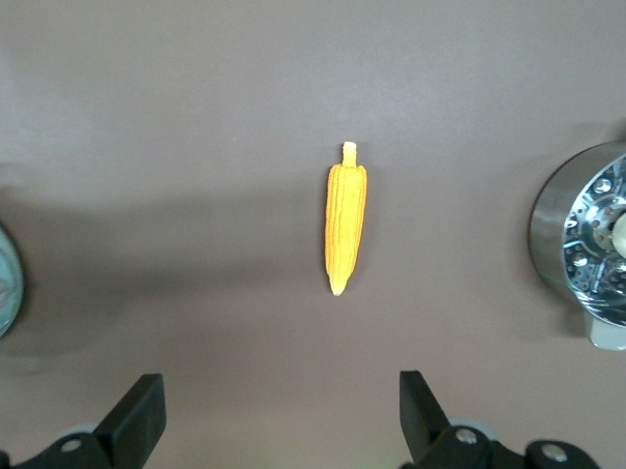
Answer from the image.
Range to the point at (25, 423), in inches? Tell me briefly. Along the camera's viewing axis, the point at (25, 423) is 25.5 inches out.
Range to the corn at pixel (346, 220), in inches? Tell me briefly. Along the camera's viewing axis, the corn at pixel (346, 220) is 20.8 inches out.
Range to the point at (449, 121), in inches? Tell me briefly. Along the camera's viewing axis, the point at (449, 121) is 20.8 inches out.
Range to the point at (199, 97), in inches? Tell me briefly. Along the camera's viewing axis, the point at (199, 97) is 20.6 inches out.
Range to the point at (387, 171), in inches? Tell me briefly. Along the camera's viewing axis, the point at (387, 171) is 21.5 inches out.
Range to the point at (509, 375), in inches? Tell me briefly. Along the camera's viewing axis, the point at (509, 375) is 24.3 inches out.
